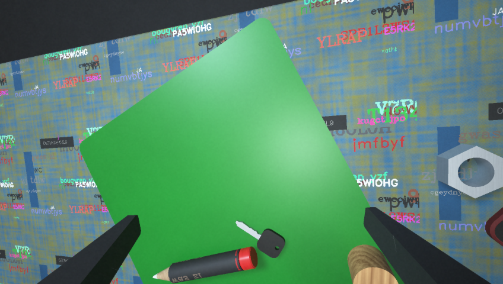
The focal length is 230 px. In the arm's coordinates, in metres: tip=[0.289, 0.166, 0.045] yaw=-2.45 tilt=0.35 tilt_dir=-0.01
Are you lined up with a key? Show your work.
Key: pixel (265, 239)
Going straight down, the gripper lands at: (284, 169)
Error right in the image ≈ -0.019 m
Error up in the image ≈ -0.067 m
Image right, in the arm's axes = (cos(yaw), sin(yaw)) = (cos(-2.45), sin(-2.45)) = (-0.770, -0.638)
Image up, in the arm's axes = (-sin(yaw), cos(yaw)) = (0.638, -0.770)
Move = error right × image right + error up × image up = -0.019 × (-0.770, -0.638) + (-0.067) × (0.638, -0.770) = (-0.028, 0.064) m
New position = tip + move = (0.289, 0.166) + (-0.028, 0.064) = (0.261, 0.230) m
Length of the move = √((-0.028)² + 0.064²) = 0.070 m
Lined up (within 0.02 m)? 0.070 ≥ 0.02, so no
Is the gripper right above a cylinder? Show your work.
Cylinder: pixel (369, 266)
Going straight down, the gripper lands at: (284, 169)
Error right in the image ≈ 0.065 m
Error up in the image ≈ -0.064 m
Image right, in the arm's axes = (cos(yaw), sin(yaw)) = (cos(-2.45), sin(-2.45)) = (-0.770, -0.638)
Image up, in the arm's axes = (-sin(yaw), cos(yaw)) = (0.638, -0.770)
Move = error right × image right + error up × image up = 0.065 × (-0.770, -0.638) + (-0.064) × (0.638, -0.770) = (-0.091, 0.008) m
New position = tip + move = (0.289, 0.166) + (-0.091, 0.008) = (0.198, 0.174) m
Length of the move = √((-0.091)² + 0.008²) = 0.091 m
Lined up (within 0.02 m)? 0.091 ≥ 0.02, so no
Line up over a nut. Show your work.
Nut: pixel (483, 175)
Going straight down, the gripper lands at: (284, 169)
Error right in the image ≈ 0.144 m
Error up in the image ≈ 0.001 m
Image right, in the arm's axes = (cos(yaw), sin(yaw)) = (cos(-2.45), sin(-2.45)) = (-0.770, -0.638)
Image up, in the arm's axes = (-sin(yaw), cos(yaw)) = (0.638, -0.770)
Move = error right × image right + error up × image up = 0.144 × (-0.770, -0.638) + 0.001 × (0.638, -0.770) = (-0.110, -0.093) m
New position = tip + move = (0.289, 0.166) + (-0.110, -0.093) = (0.179, 0.073) m
Length of the move = √((-0.110)² + (-0.093)²) = 0.144 m
Lined up to begin with (within 0.02 m)? 0.144 ≥ 0.02, so no
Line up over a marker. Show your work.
Marker: pixel (210, 265)
Going straight down, the gripper lands at: (284, 169)
Error right in the image ≈ -0.069 m
Error up in the image ≈ -0.091 m
Image right, in the arm's axes = (cos(yaw), sin(yaw)) = (cos(-2.45), sin(-2.45)) = (-0.770, -0.638)
Image up, in the arm's axes = (-sin(yaw), cos(yaw)) = (0.638, -0.770)
Move = error right × image right + error up × image up = -0.069 × (-0.770, -0.638) + (-0.091) × (0.638, -0.770) = (-0.005, 0.114) m
New position = tip + move = (0.289, 0.166) + (-0.005, 0.114) = (0.284, 0.280) m
Length of the move = √((-0.005)² + 0.114²) = 0.114 m
Lined up to begin with (within 0.02 m)? 0.114 ≥ 0.02, so no
